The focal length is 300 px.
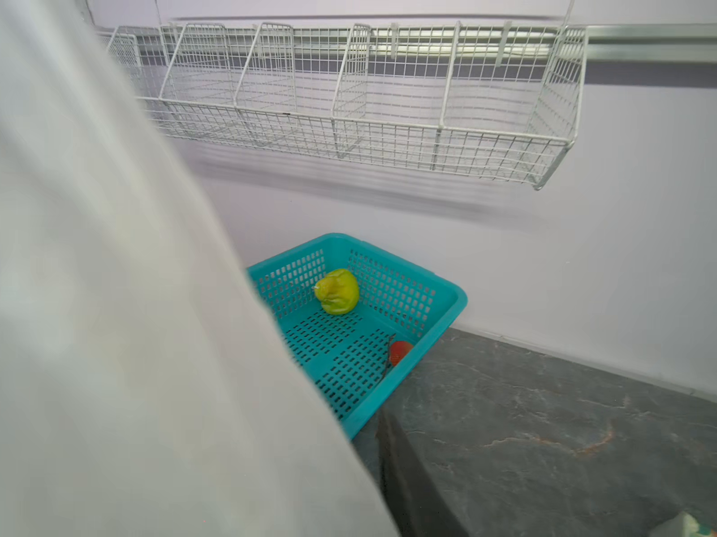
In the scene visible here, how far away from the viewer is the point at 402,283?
488 millimetres

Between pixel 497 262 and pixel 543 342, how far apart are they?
0.515 feet

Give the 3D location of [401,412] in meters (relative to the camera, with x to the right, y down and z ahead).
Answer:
(0.052, 0.170, 0.393)

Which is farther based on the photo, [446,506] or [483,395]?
[483,395]

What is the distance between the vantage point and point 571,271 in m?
0.474

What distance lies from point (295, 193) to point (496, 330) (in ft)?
1.382

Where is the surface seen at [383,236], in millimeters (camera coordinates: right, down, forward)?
(42, -55, 536)

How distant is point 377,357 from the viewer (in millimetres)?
458

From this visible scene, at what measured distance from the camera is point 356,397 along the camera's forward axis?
399 mm

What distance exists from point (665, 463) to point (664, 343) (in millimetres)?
180

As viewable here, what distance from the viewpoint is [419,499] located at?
2.52 inches

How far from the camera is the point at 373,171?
49.1 cm

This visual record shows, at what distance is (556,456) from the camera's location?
37.0 cm

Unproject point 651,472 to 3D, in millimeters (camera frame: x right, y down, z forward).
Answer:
(322, 211, 368)

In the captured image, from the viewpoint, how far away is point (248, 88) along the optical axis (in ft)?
1.552

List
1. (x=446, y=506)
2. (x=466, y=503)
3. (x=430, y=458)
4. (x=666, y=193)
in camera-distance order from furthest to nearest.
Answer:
(x=666, y=193), (x=430, y=458), (x=466, y=503), (x=446, y=506)

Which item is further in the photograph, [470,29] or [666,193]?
[666,193]

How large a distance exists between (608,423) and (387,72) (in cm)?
51.8

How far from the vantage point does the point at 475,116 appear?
0.413 meters

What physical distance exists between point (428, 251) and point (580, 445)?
29.9 centimetres

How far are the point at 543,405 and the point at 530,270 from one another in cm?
18.0

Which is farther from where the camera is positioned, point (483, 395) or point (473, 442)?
point (483, 395)

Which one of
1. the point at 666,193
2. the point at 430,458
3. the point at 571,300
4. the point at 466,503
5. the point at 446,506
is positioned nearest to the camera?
the point at 446,506
